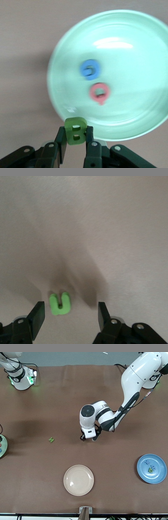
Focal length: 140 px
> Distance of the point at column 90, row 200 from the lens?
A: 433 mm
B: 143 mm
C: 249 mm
B
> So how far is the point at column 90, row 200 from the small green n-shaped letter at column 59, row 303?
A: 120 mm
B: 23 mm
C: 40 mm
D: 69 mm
A
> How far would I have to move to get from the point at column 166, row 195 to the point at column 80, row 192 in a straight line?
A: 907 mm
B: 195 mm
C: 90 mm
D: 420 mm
C
